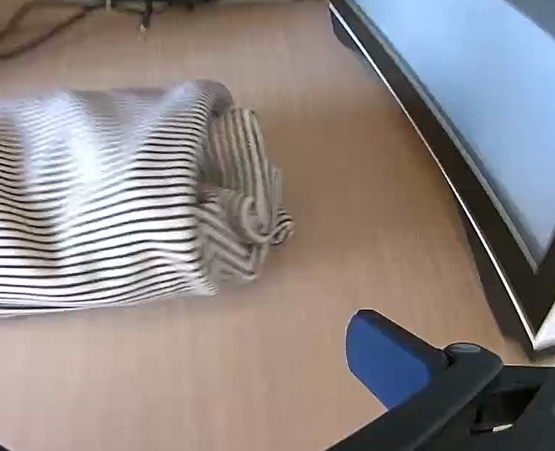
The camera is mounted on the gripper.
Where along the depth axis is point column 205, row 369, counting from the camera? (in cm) Roughly 21.9cm.
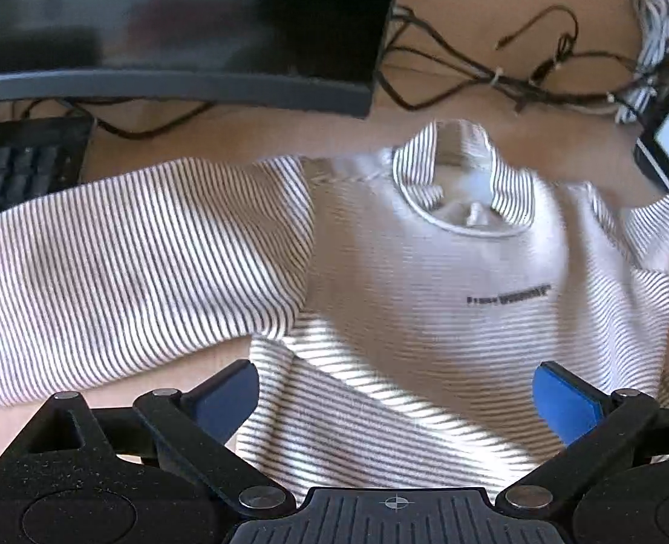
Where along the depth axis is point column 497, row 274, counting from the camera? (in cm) Roughly 27.8cm.
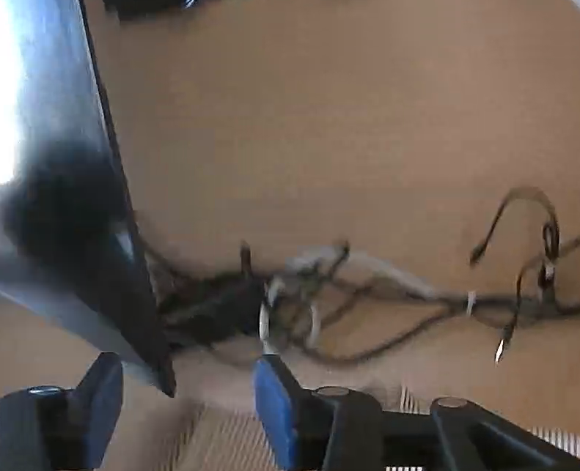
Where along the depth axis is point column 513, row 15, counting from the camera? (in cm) Roughly 35.4cm.
